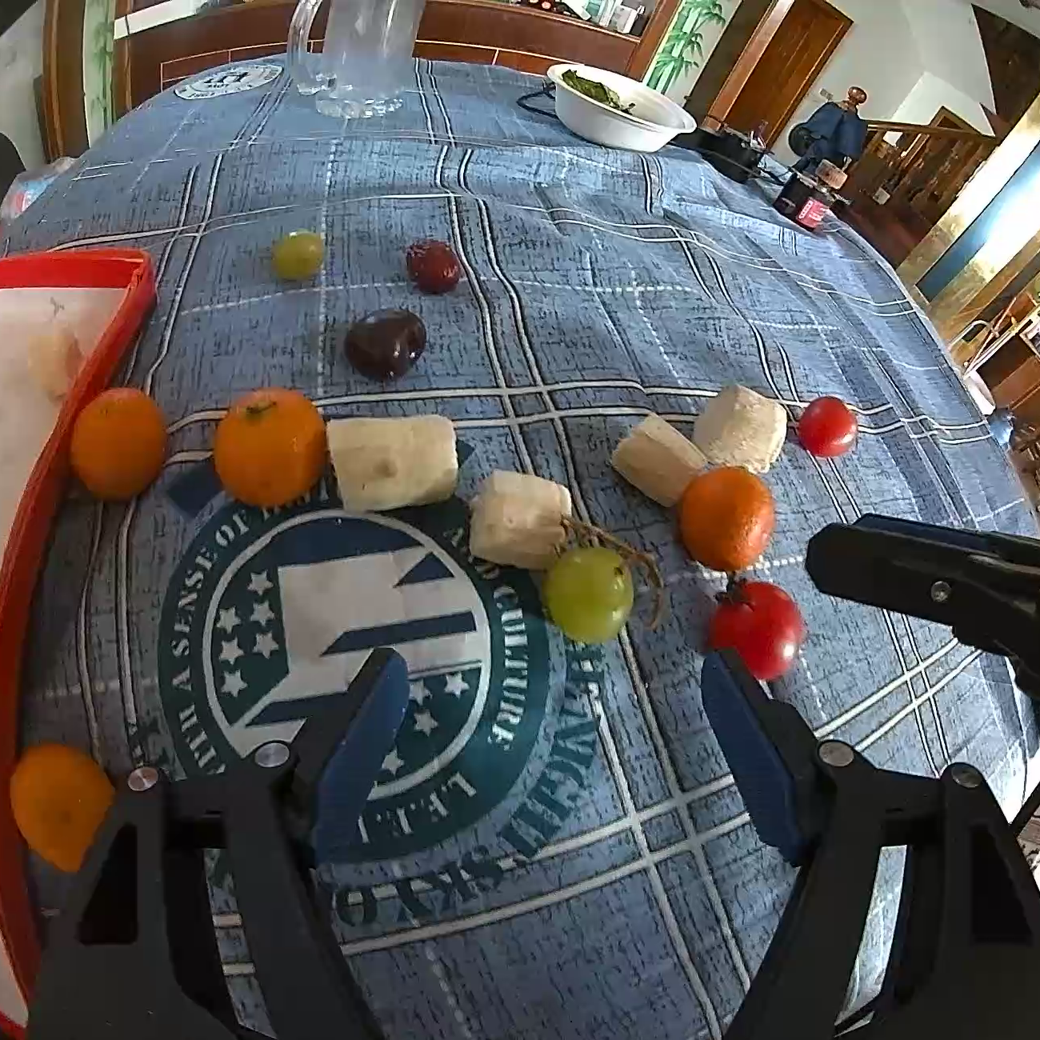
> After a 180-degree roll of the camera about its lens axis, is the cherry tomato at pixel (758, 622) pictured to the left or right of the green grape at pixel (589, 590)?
left
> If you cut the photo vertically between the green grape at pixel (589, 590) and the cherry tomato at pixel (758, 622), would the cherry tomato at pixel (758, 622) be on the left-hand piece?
no
